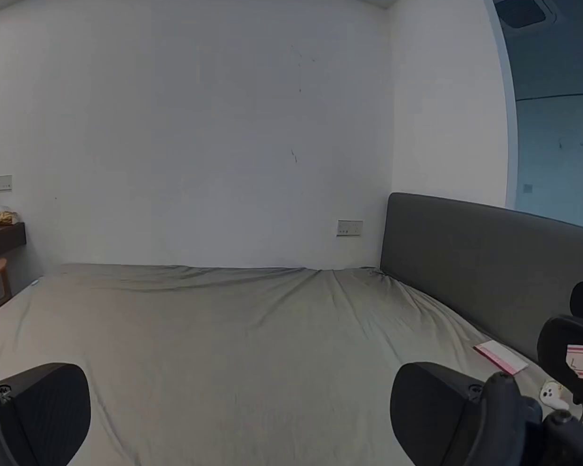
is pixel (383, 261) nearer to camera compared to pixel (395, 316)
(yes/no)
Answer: No
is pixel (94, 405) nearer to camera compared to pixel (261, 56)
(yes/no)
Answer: Yes
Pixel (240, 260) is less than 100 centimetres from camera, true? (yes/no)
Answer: No
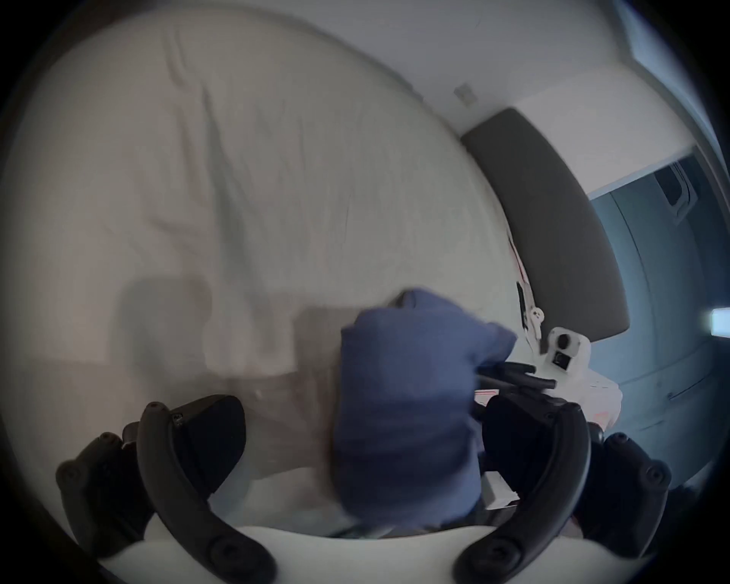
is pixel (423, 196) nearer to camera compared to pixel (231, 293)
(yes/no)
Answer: No
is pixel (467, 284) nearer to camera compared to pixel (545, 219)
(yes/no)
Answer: Yes
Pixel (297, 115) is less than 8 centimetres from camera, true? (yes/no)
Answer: No
